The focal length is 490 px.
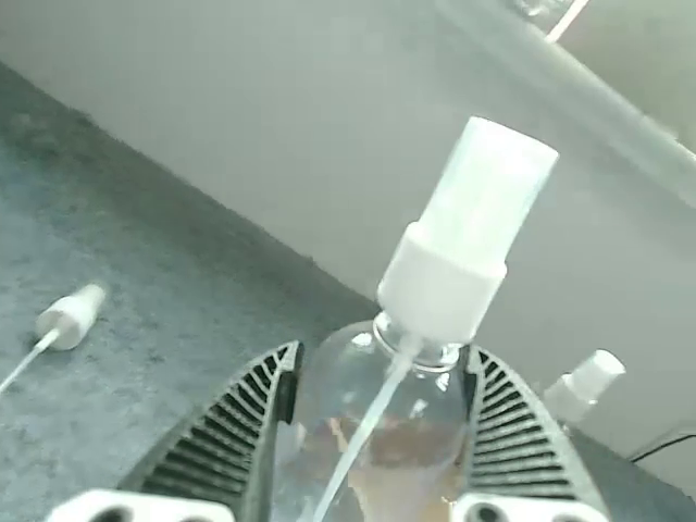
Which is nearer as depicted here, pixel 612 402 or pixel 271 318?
pixel 271 318

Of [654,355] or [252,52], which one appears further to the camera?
[654,355]

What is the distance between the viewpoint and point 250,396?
10.0 cm

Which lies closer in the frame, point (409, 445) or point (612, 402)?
point (409, 445)

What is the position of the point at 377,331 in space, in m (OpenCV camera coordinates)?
(0.004, 0.016, 0.110)

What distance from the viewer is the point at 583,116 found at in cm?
40.7

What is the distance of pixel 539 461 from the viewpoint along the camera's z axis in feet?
0.282

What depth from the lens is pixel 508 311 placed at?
49.1cm

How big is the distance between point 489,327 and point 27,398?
1.300ft

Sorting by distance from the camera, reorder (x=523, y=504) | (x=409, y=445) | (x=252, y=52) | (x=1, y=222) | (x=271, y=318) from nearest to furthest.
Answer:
(x=523, y=504), (x=409, y=445), (x=1, y=222), (x=271, y=318), (x=252, y=52)

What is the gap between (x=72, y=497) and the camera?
0.203 m

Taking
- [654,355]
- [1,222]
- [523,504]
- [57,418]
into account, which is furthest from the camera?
[654,355]

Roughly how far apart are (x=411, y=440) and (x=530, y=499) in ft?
0.098

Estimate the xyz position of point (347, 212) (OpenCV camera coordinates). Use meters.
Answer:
(-0.012, -0.047, 0.467)

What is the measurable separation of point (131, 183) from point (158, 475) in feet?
1.278

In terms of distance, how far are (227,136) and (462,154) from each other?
1.298ft

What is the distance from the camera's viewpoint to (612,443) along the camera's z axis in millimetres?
541

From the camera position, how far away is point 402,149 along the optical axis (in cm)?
43.9

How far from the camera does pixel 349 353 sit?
4.41 inches

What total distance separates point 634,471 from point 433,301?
0.564 meters

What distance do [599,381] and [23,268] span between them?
1.091 feet

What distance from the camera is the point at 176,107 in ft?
1.460

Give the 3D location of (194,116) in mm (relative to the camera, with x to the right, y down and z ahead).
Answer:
(-151, -132, 447)
